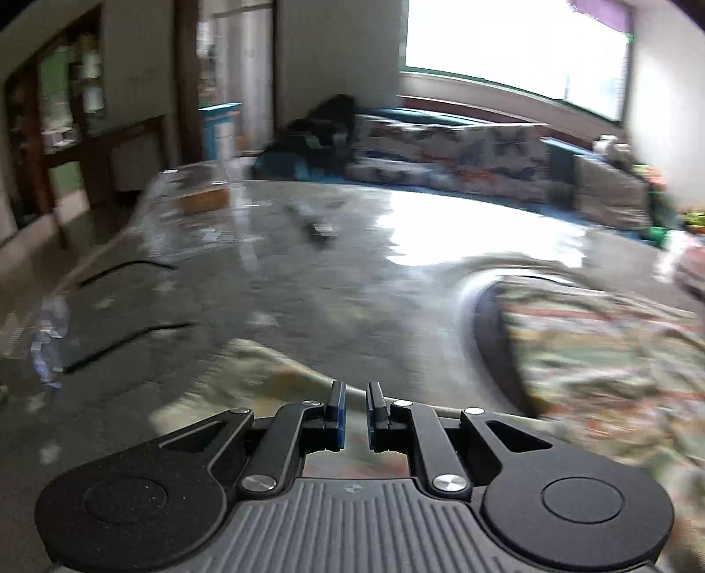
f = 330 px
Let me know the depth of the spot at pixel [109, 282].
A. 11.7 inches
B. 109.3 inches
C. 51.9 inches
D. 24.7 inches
A. 11.7 inches
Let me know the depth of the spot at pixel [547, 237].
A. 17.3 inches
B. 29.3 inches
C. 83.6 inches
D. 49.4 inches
A. 17.3 inches
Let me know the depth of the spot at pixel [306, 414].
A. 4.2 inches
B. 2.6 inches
A. 4.2 inches
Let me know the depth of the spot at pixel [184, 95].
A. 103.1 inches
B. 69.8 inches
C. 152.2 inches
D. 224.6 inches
B. 69.8 inches
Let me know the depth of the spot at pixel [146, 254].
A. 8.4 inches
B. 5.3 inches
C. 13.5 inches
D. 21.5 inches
C. 13.5 inches
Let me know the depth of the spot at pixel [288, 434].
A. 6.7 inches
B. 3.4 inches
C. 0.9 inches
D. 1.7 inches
B. 3.4 inches
